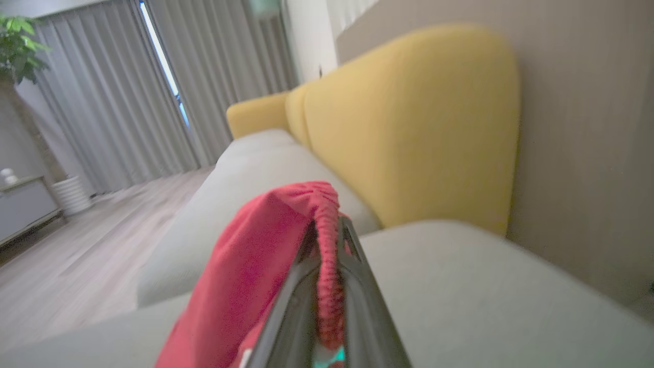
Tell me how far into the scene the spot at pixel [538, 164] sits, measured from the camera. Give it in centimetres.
52.3 centimetres
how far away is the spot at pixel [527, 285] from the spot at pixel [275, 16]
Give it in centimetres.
369.4 centimetres
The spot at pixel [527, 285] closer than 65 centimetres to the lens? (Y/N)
Y
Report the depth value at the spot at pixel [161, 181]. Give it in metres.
3.057 metres
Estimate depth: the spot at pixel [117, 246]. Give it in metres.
1.546 metres
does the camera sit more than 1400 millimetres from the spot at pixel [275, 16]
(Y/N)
Y
